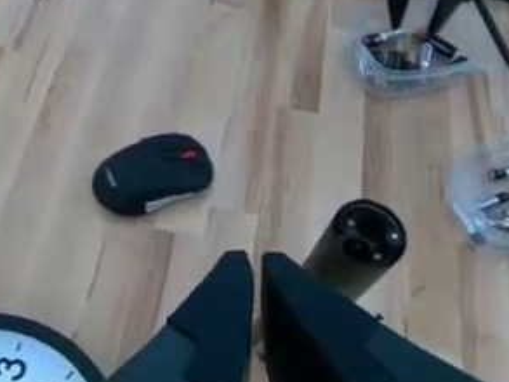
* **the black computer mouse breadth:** 0.060 metres.
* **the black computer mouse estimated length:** 0.105 metres.
